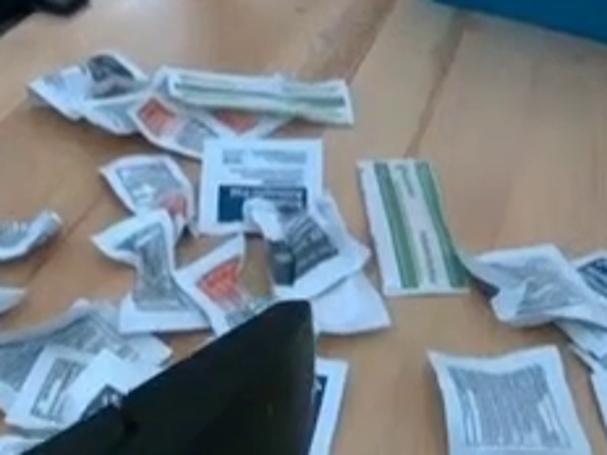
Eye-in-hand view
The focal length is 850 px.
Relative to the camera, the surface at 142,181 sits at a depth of 0.374 metres.
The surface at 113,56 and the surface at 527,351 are 0.254 metres apart.
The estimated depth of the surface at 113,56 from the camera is 0.436 metres.
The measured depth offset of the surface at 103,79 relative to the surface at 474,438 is 0.143 metres.
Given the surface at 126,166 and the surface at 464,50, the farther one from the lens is the surface at 464,50.
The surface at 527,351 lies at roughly 0.308 metres from the camera.
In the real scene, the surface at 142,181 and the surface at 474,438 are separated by 0.181 metres, point to point.
